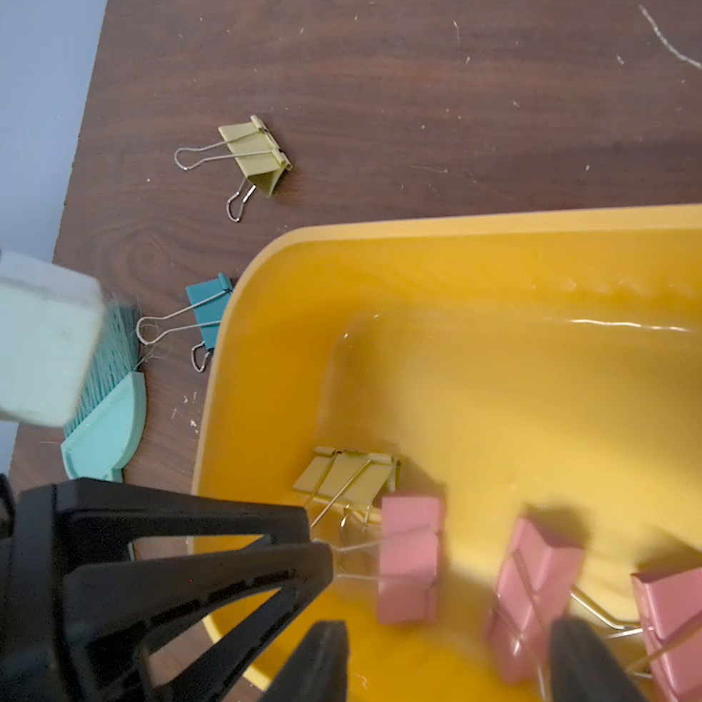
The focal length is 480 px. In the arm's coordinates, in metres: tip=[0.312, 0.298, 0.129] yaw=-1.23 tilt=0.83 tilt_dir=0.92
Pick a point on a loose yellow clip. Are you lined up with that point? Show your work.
Loose yellow clip: at (257, 152)
Spot straight below the gripper: (562, 573)
Gap right in the image ≈ -0.186 m
Gap up in the image ≈ 0.226 m
Image right, in the arm's axes = (cos(yaw), sin(yaw)) = (cos(-1.23), sin(-1.23)) = (0.334, -0.942)
Image up, in the arm's axes = (-sin(yaw), cos(yaw)) = (0.942, 0.334)
Move = gap right × image right + gap up × image up = -0.186 × (0.334, -0.942) + 0.226 × (0.942, 0.334) = (0.151, 0.251) m
New position = tip + move = (0.312, 0.298) + (0.151, 0.251) = (0.463, 0.549) m
Distance to move = √(0.151² + 0.251²) = 0.293 m
Lined up (within 0.02 m)? 0.293 ≥ 0.02, so no
